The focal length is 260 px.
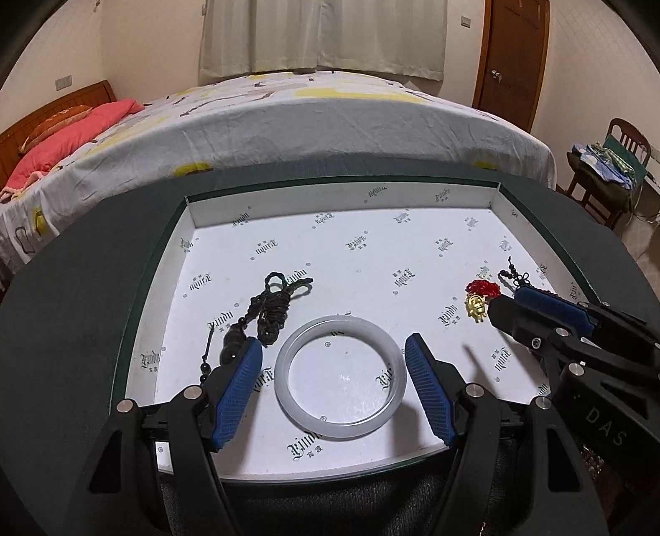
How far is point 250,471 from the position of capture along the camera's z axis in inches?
3.58

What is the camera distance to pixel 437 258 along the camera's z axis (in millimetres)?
196

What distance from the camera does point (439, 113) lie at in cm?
38.2

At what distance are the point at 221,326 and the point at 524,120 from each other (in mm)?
2779

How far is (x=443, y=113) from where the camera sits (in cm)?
38.1

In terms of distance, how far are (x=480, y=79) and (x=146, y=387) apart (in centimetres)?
244.4

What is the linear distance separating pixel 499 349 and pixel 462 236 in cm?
11.7

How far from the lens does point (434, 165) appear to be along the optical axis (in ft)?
1.291

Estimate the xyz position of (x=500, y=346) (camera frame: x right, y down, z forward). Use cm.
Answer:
(11.5, 5.2, 13.9)

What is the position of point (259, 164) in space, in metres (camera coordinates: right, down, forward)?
(-0.116, -0.169, 0.385)

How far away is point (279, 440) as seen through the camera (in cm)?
10.5

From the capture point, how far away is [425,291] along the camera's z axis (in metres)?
0.173

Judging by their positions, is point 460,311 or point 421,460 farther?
point 460,311

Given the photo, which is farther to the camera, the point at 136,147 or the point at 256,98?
the point at 256,98

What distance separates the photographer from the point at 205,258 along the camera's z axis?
0.194 m

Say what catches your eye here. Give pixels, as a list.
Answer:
- bangle (340,370)

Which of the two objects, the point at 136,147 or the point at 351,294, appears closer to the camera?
the point at 351,294

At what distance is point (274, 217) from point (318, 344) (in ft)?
0.438
